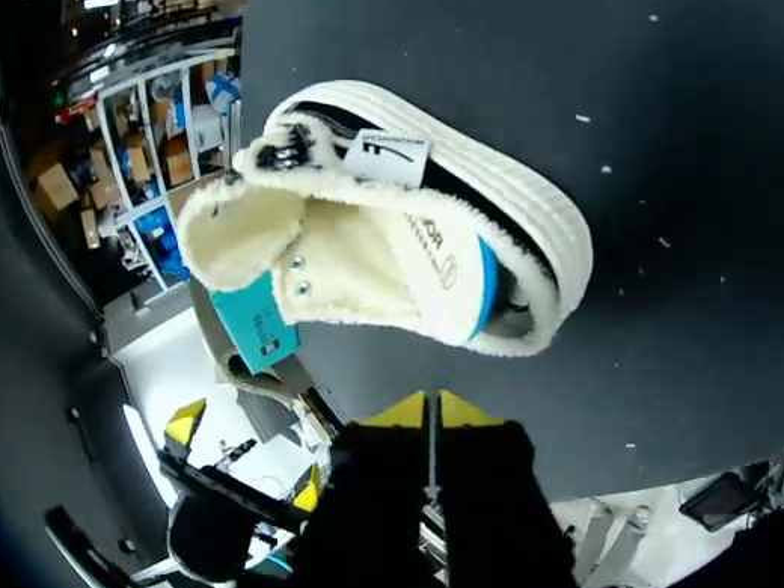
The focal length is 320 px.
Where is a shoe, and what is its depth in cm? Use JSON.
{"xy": [472, 260], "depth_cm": 11.8}
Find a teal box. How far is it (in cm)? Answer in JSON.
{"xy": [264, 339], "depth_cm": 59.4}
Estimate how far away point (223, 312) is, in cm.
43.4
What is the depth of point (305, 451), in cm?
267.7
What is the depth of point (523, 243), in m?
0.110
